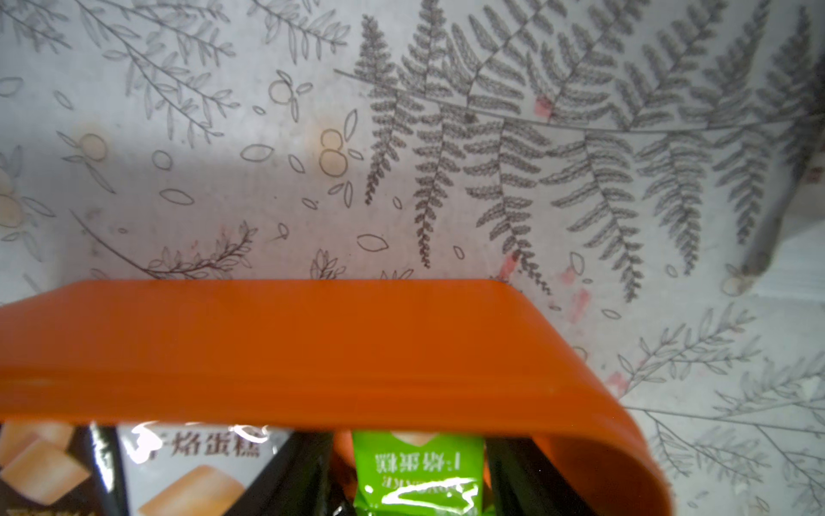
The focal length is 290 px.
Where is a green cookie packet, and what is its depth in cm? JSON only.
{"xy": [419, 471], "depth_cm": 9.7}
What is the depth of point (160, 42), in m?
0.086
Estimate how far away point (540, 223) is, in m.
0.094
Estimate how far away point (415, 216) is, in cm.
9.5
